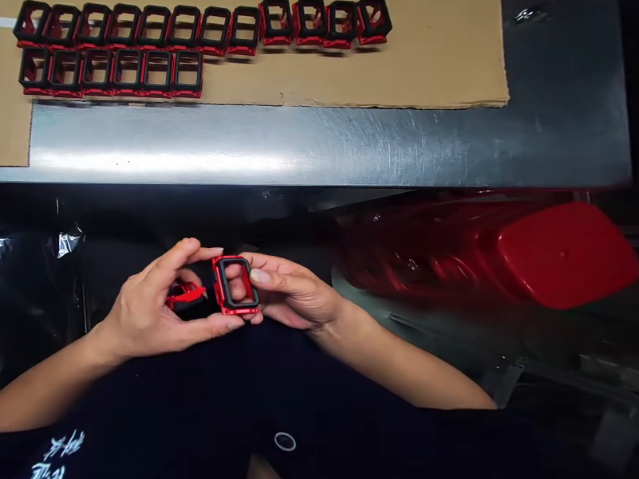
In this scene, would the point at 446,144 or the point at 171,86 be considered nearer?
the point at 171,86

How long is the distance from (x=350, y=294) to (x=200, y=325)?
1193mm

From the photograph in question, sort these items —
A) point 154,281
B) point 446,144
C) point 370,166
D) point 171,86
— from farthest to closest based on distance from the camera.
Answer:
1. point 446,144
2. point 370,166
3. point 171,86
4. point 154,281

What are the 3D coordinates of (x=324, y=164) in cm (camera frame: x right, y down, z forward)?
(0.6, -11.3, 31.6)

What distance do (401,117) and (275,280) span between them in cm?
30.2

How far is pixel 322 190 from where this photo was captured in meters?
1.083

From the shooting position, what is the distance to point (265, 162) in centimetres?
28.5

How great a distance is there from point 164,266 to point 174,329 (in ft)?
0.215

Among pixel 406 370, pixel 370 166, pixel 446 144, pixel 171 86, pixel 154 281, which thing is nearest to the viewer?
pixel 154 281

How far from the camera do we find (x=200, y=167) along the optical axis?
0.249 metres

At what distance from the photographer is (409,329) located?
1.514 meters

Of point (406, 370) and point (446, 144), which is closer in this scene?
point (406, 370)

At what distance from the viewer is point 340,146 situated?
0.325 meters

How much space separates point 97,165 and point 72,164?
0.090ft

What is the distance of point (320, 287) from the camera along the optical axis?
0.805 feet

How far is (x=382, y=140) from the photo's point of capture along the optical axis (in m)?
0.349

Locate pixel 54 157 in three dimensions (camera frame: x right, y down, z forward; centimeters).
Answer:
(-25.9, -11.7, 17.3)

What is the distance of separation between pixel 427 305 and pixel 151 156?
1.480 m

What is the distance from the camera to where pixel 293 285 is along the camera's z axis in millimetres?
223

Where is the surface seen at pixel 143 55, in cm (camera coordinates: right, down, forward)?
(-15.8, -24.8, 19.5)

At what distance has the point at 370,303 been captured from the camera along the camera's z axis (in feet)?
4.585

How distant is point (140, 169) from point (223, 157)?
94mm
